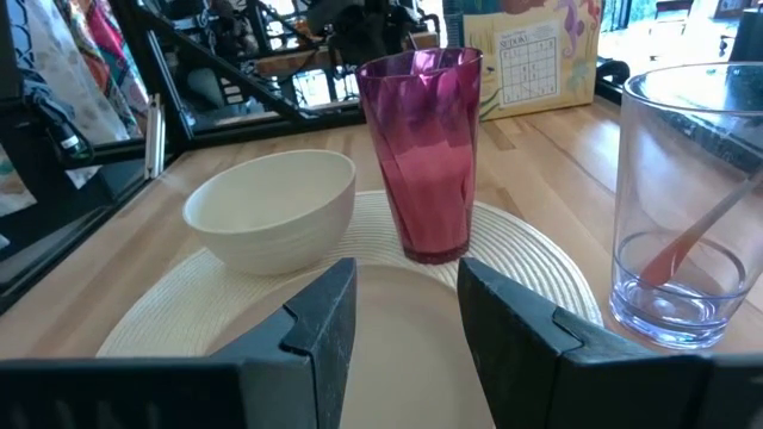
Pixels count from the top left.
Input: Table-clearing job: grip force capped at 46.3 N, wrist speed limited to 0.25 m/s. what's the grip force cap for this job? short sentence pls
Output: The grip force is capped at 46.3 N.
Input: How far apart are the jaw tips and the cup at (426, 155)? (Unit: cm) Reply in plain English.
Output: About 17.2 centimeters straight-line.
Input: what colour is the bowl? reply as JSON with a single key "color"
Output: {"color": "white"}
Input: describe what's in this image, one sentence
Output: A black two-finger gripper faces a wooden table set with a round placemat, a plate, a white bowl, a pinkish-purple tumbler and a clear glass holding a reddish-brown utensil.
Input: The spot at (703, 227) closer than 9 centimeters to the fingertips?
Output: no
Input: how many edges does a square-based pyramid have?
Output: Eight edges
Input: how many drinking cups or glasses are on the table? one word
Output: Two
